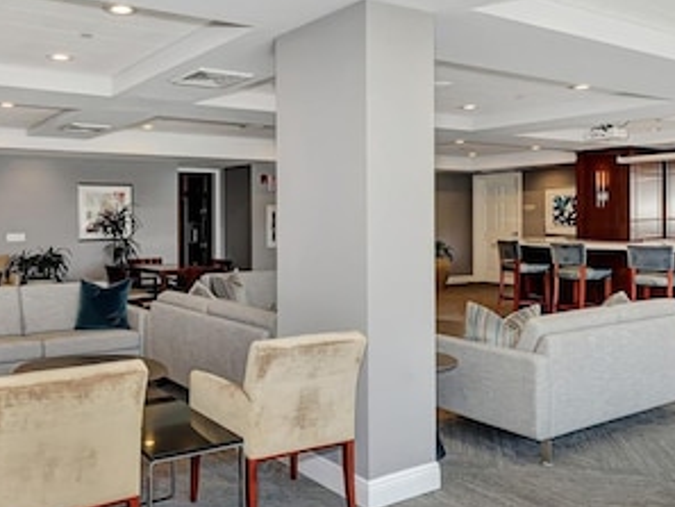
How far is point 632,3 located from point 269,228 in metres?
8.37

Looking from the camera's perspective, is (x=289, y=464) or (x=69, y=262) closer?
(x=289, y=464)

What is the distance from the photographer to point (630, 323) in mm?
4862

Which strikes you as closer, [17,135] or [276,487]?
[276,487]

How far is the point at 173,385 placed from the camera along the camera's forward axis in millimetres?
5585

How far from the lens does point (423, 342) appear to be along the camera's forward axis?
3813mm

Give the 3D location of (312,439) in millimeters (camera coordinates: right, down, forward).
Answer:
(-132, 843, 3237)

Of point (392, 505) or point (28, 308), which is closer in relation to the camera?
point (392, 505)

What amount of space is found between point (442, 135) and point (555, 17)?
5056 mm

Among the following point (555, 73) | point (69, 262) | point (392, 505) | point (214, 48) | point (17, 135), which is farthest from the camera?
point (69, 262)

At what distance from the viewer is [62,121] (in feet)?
23.3

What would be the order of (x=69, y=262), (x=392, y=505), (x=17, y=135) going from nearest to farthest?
(x=392, y=505), (x=17, y=135), (x=69, y=262)

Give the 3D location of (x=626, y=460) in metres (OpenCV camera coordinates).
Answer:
(1.63, 1.19, 4.44)

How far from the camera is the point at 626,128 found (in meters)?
9.54

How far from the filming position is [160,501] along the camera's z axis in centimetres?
349

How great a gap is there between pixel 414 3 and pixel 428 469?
239cm

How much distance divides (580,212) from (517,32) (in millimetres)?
7766

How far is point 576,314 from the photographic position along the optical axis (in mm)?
4673

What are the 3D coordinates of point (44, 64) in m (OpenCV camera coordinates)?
(-2.32, -1.50, 5.17)

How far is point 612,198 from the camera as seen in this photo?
36.9 feet

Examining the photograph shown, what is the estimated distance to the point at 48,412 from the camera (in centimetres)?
232

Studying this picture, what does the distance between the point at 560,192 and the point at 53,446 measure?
39.5 feet

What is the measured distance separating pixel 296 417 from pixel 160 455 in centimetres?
71
